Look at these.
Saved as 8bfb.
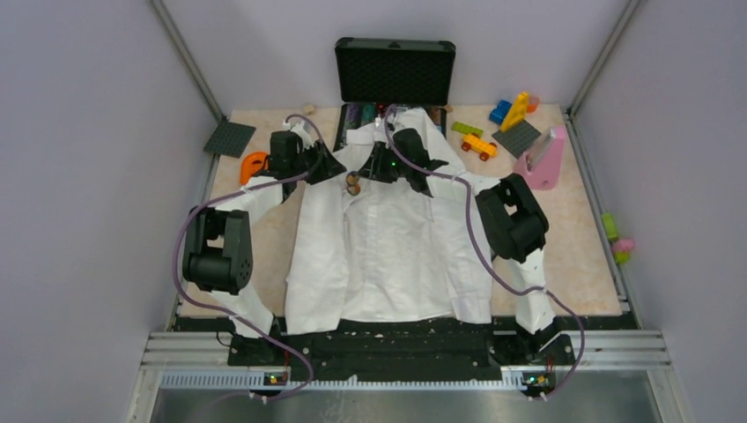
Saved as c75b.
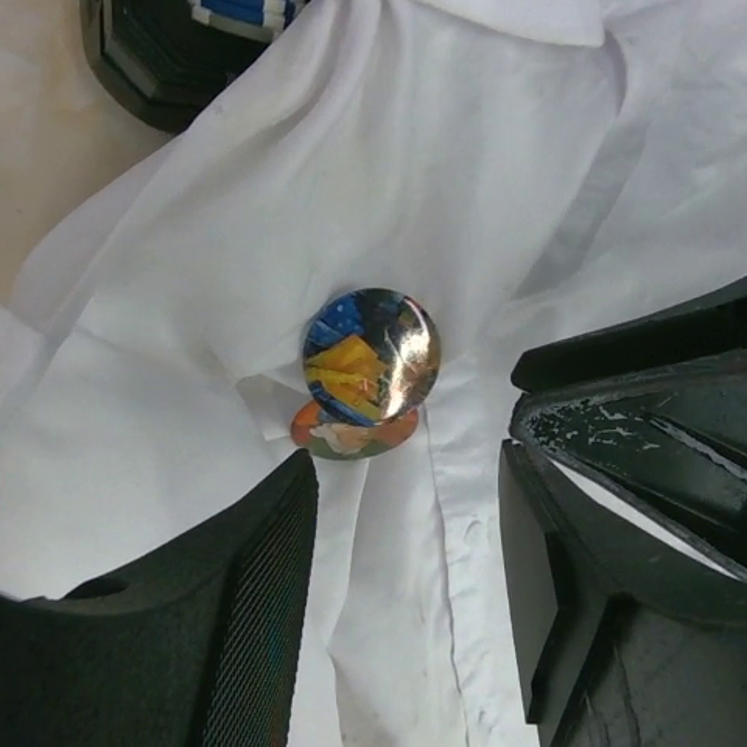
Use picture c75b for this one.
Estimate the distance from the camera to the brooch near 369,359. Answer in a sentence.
The brooch near 369,359 sits 208 mm from the camera.

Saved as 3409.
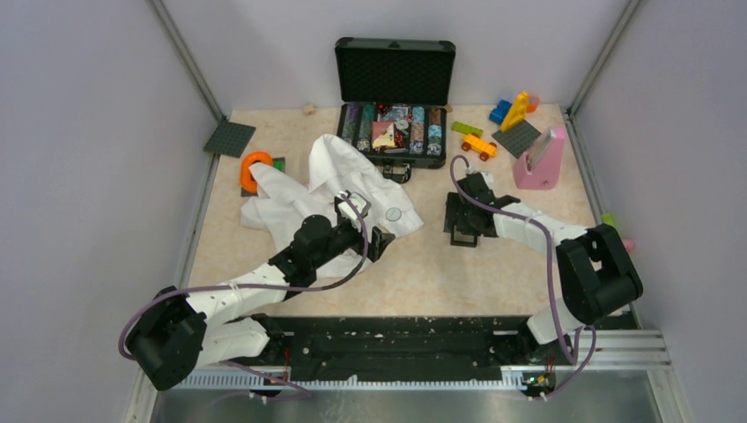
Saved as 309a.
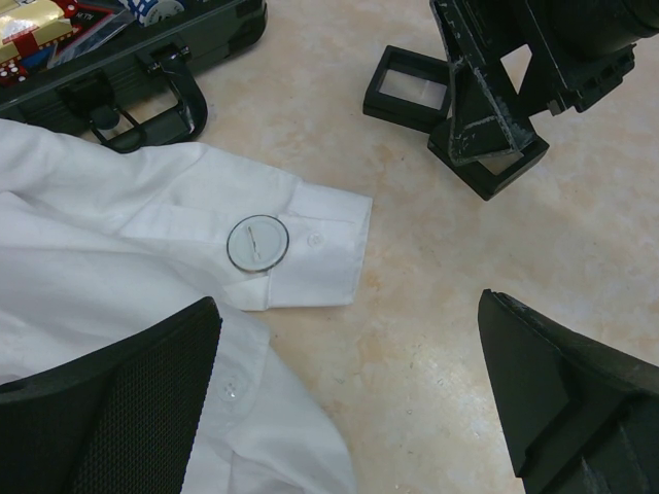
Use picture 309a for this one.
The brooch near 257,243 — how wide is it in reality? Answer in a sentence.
The width of the brooch near 257,243 is 43 mm.

